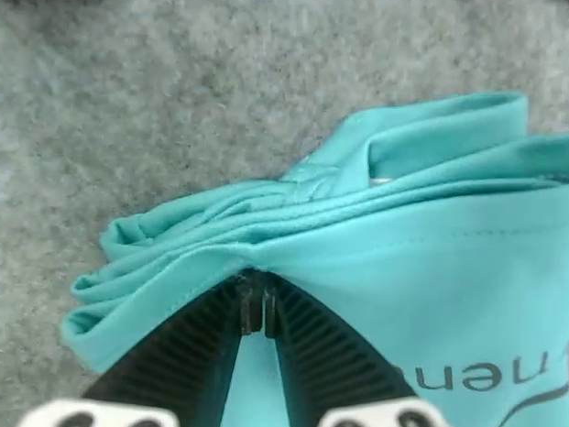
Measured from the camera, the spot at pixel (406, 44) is 12.1 centimetres away.
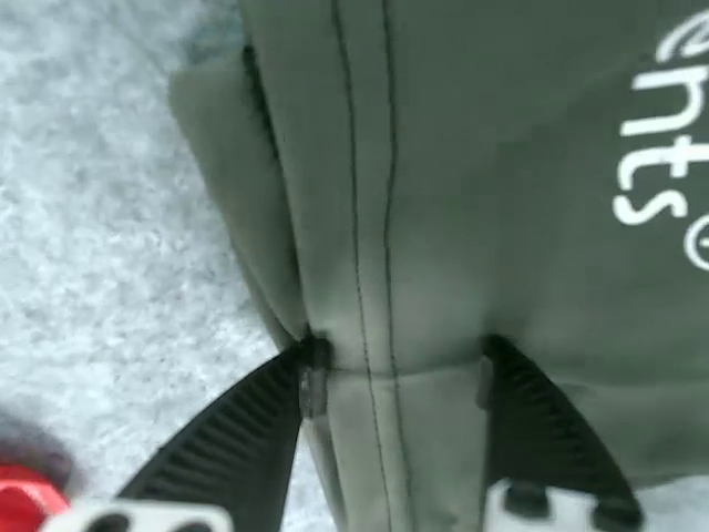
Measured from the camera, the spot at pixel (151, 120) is 8.7 centimetres away.
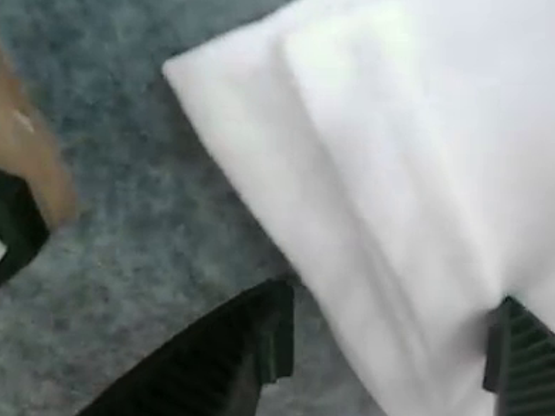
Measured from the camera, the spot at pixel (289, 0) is 9.4 centimetres away.
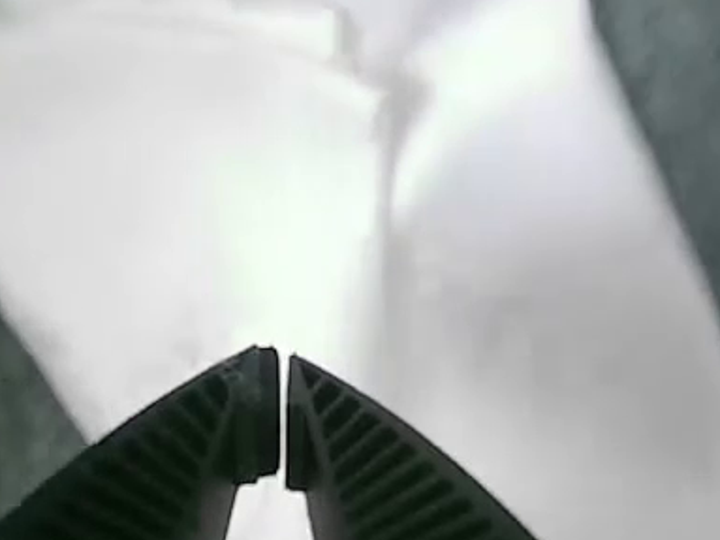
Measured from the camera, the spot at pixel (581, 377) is 19.0 centimetres away.
